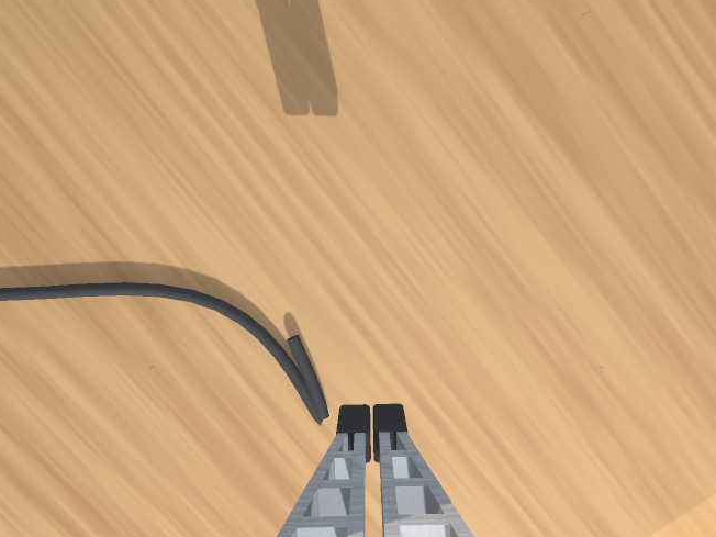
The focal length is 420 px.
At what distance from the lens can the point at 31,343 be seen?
0.198 metres

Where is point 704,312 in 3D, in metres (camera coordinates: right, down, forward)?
(0.155, 0.020, 0.181)

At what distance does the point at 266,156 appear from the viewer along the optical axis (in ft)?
0.594

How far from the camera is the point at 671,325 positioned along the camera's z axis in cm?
18.3

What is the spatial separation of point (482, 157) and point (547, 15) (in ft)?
0.199

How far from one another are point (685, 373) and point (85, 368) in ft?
0.911

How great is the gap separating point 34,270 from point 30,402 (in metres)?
0.064

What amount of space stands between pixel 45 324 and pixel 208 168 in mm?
106

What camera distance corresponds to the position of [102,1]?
17.6 cm

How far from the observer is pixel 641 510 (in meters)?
0.195

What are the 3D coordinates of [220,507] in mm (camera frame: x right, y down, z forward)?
(-67, 117, 205)

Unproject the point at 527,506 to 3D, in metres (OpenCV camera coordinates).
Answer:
(0.082, 0.115, 0.198)

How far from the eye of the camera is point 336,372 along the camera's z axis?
7.59 inches

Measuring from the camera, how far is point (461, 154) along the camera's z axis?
6.97 inches

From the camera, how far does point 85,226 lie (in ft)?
0.620

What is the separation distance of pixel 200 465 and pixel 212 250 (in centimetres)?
10.4

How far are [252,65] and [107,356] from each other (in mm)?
146

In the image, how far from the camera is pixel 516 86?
0.565 feet
